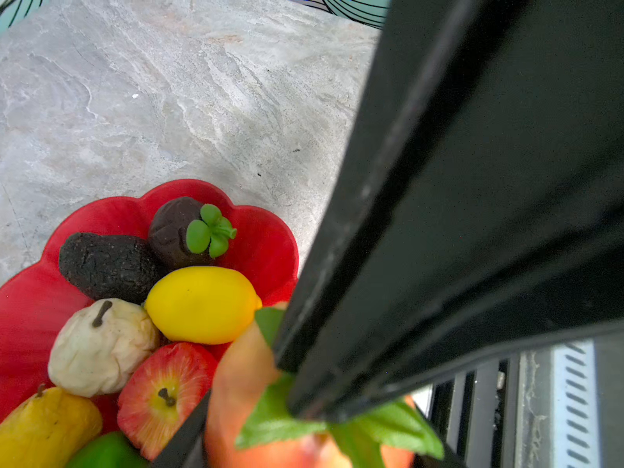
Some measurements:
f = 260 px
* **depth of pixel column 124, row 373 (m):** 0.172
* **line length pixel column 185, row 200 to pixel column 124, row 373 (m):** 0.126
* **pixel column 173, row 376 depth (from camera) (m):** 0.163
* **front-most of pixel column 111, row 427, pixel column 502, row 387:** pixel column 111, row 427
